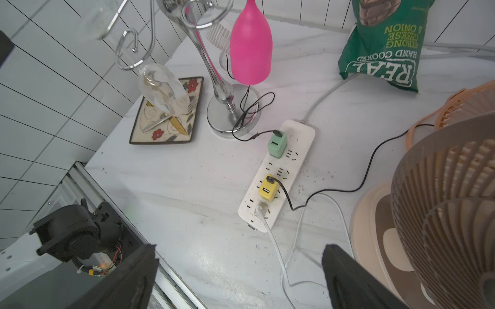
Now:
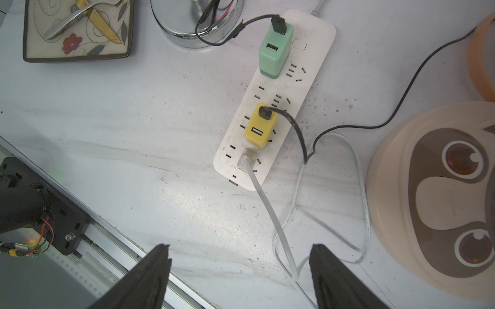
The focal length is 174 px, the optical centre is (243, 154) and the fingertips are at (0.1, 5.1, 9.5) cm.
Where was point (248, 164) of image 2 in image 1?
[261, 213]
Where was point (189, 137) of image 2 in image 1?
[222, 193]
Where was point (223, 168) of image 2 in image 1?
[244, 215]
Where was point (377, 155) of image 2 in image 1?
[354, 212]
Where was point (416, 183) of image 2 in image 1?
[381, 233]
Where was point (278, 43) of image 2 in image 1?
[278, 141]
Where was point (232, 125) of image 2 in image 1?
[251, 186]
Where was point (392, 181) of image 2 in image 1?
[365, 231]
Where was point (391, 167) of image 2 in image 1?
[362, 220]
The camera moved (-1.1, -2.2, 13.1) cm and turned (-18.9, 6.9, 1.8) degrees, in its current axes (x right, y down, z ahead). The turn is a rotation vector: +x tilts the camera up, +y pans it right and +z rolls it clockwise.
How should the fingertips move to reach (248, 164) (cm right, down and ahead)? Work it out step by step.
Same point in image 1: (261, 213)
Lens distortion: small, but non-square pixels can throw off triangulation
Estimated depth ≈ 22.2 cm
Right of the camera = (x − centre x) × depth ÷ focal length = (248 − 243) × 22.2 ÷ 174 = 0.6 cm
Down from the camera = (y − centre y) × depth ÷ focal length = (164 − 154) × 22.2 ÷ 174 = 1.3 cm
Offset = (right, down, depth) − fingertips = (0.6, 1.3, 22.2) − (0.1, 5.1, 9.5) = (0.5, -3.8, 12.7) cm
Between the fingers? no
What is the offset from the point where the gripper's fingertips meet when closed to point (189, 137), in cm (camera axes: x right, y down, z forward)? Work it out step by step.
Same point in image 1: (222, 193)
Lens distortion: small, but non-square pixels can throw off triangulation
Estimated depth ≈ 27.7 cm
Right of the camera ≈ -8.5 cm
Down from the camera ≈ -2.5 cm
Offset = (right, down, depth) − fingertips = (-8.5, -2.5, 27.7) − (0.1, 5.1, 9.5) = (-8.6, -7.6, 18.2) cm
Between the fingers? no
